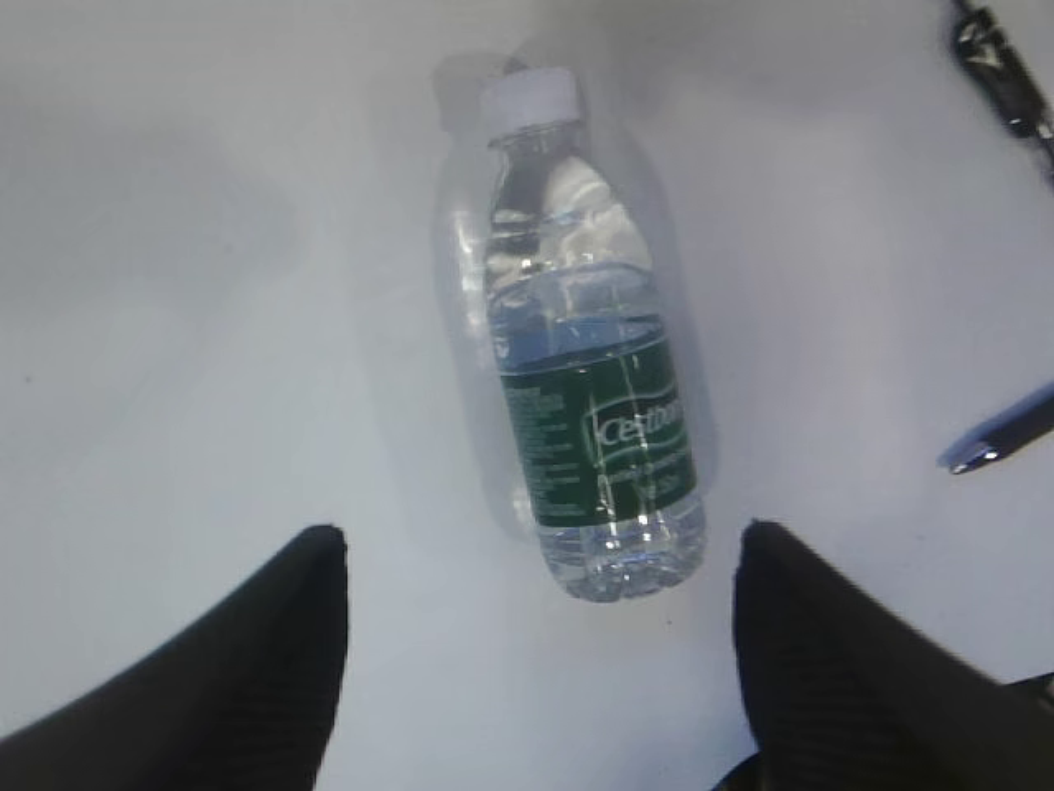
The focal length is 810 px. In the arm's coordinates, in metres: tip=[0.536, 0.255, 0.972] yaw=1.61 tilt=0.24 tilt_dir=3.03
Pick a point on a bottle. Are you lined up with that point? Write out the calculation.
Bottle: pixel (583, 358)
Where the gripper would land: (519, 407)
Gap right in the picture ≈ 0.020 m
Gap up in the picture ≈ 0.017 m
Picture right, in the arm's axes = (cos(yaw), sin(yaw)) = (cos(1.61), sin(1.61)) = (-0.039, 0.999)
Picture up, in the arm's axes = (-sin(yaw), cos(yaw)) = (-0.999, -0.039)
Move = gap right × picture right + gap up × picture up = 0.020 × (-0.039, 0.999) + 0.017 × (-0.999, -0.039) = (-0.018, 0.019) m
New position = tip + move = (0.536, 0.255) + (-0.018, 0.019) = (0.518, 0.274) m
Length of the move = √((-0.018)² + 0.019²) = 0.026 m
Lined up (within 0.02 m)? 0.026 ≥ 0.02, so no
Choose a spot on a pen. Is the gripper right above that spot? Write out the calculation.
Pen: pixel (1000, 440)
Where the gripper would land: (519, 407)
Gap right in the picture ≈ 0.188 m
Gap up in the picture ≈ -0.020 m
Picture right, in the arm's axes = (cos(yaw), sin(yaw)) = (cos(1.61), sin(1.61)) = (-0.039, 0.999)
Picture up, in the arm's axes = (-sin(yaw), cos(yaw)) = (-0.999, -0.039)
Move = gap right × picture right + gap up × picture up = 0.188 × (-0.039, 0.999) + (-0.020) × (-0.999, -0.039) = (0.013, 0.189) m
New position = tip + move = (0.536, 0.255) + (0.013, 0.189) = (0.549, 0.444) m
Length of the move = √(0.013² + 0.189²) = 0.189 m
Lined up (within 0.02 m)? 0.189 ≥ 0.02, so no
